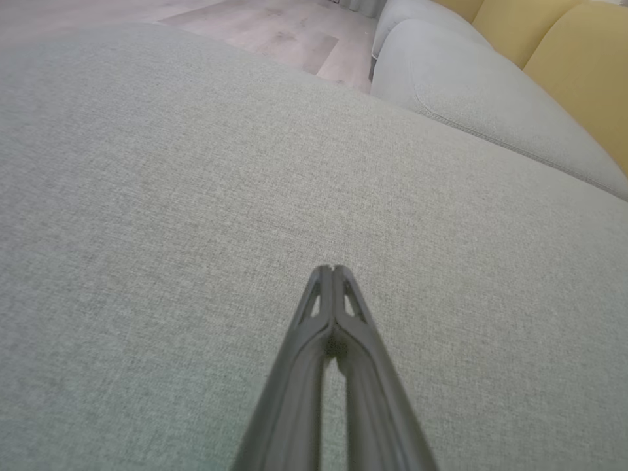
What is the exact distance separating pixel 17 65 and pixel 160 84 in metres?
0.109

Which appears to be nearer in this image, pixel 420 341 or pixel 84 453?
pixel 84 453

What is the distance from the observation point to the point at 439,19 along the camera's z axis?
5.077 feet

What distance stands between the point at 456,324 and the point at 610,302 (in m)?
0.151

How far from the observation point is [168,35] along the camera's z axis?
1.255ft

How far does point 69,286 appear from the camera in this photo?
0.147 metres

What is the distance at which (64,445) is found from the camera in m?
0.111

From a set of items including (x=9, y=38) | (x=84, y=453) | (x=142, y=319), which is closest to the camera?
(x=84, y=453)

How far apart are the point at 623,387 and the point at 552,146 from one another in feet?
1.898

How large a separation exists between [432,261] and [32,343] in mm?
210

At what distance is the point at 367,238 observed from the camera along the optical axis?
0.684 feet

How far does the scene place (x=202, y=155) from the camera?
223 millimetres

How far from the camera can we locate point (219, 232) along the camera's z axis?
18.4 cm

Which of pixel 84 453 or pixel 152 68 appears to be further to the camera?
pixel 152 68

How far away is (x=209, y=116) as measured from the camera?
0.259 m

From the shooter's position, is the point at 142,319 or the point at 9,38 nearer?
the point at 142,319

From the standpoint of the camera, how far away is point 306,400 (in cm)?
6.0

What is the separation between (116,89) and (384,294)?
0.257m

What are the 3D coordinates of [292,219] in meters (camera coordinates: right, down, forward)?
(-0.013, -0.010, 0.204)

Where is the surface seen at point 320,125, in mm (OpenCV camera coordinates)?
(7, -100, 296)

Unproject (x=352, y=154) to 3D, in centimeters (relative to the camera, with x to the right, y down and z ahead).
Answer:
(3.3, -6.9, 27.3)

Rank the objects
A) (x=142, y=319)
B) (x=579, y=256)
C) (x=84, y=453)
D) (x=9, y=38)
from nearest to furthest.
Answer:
1. (x=84, y=453)
2. (x=142, y=319)
3. (x=579, y=256)
4. (x=9, y=38)

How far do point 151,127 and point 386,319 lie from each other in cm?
20.6
